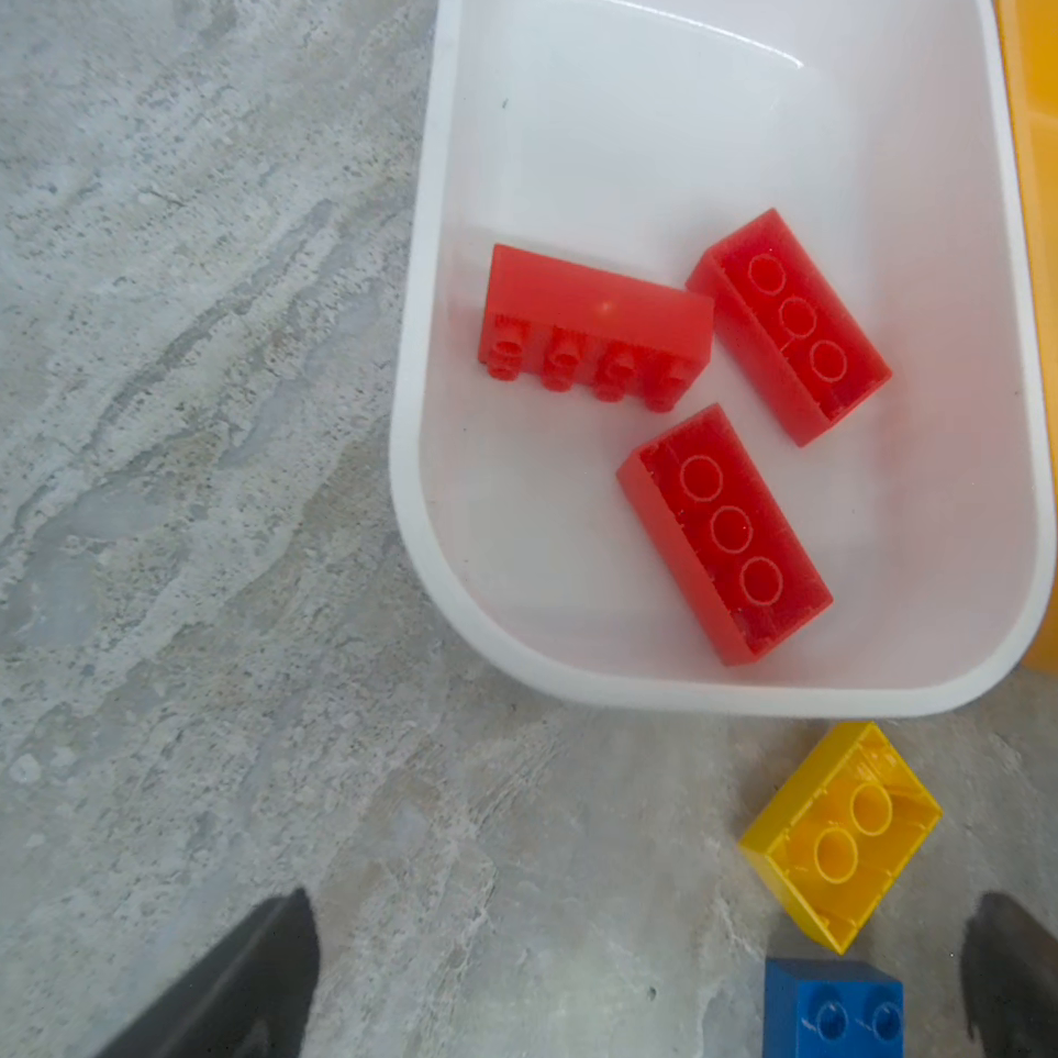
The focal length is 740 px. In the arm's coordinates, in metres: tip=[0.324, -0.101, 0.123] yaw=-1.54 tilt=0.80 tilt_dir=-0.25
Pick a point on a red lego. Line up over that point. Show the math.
Red lego: pixel (694, 487)
Going straight down, the gripper lands at: (519, 840)
Gap right in the image ≈ 0.044 m
Gap up in the image ≈ 0.089 m
Image right, in the arm's axes = (cos(yaw), sin(yaw)) = (cos(-1.54), sin(-1.54)) = (0.031, -1.000)
Image up, in the arm's axes = (-sin(yaw), cos(yaw)) = (1.000, 0.031)
Move = gap right × image right + gap up × image up = 0.044 × (0.031, -1.000) + 0.089 × (1.000, 0.031) = (0.090, -0.041) m
Target = tip + move = (0.324, -0.101) + (0.090, -0.041) = (0.414, -0.142) m
Length of the move = √(0.090² + (-0.041)²) = 0.099 m
Lined up to begin with (within 0.02 m)? 0.099 ≥ 0.02, so no
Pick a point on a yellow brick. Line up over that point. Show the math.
Yellow brick: pixel (834, 839)
Going straight down, the gripper lands at: (519, 840)
Gap right in the image ≈ 0.084 m
Gap up in the image ≈ -0.002 m
Image right, in the arm's axes = (cos(yaw), sin(yaw)) = (cos(-1.54), sin(-1.54)) = (0.031, -1.000)
Image up, in the arm's axes = (-sin(yaw), cos(yaw)) = (1.000, 0.031)
Move = gap right × image right + gap up × image up = 0.084 × (0.031, -1.000) + (-0.002) × (1.000, 0.031) = (0.001, -0.084) m
Target = tip + move = (0.324, -0.101) + (0.001, -0.084) = (0.325, -0.185) m
Length of the move = √(0.001² + (-0.084)²) = 0.084 m
Lined up to begin with (within 0.02 m)? 0.084 ≥ 0.02, so no
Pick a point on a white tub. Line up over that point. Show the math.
White tub: pixel (716, 43)
Going straight down, the gripper lands at: (519, 840)
Gap right in the image ≈ 0.062 m
Gap up in the image ≈ 0.254 m
Image right, in the arm's axes = (cos(yaw), sin(yaw)) = (cos(-1.54), sin(-1.54)) = (0.031, -1.000)
Image up, in the arm's axes = (-sin(yaw), cos(yaw)) = (1.000, 0.031)
Move = gap right × image right + gap up × image up = 0.062 × (0.031, -1.000) + 0.254 × (1.000, 0.031) = (0.256, -0.054) m
Target = tip + move = (0.324, -0.101) + (0.256, -0.054) = (0.580, -0.155) m
Length of the move = √(0.256² + (-0.054)²) = 0.262 m
Lined up to begin with (within 0.02 m)? 0.262 ≥ 0.02, so no
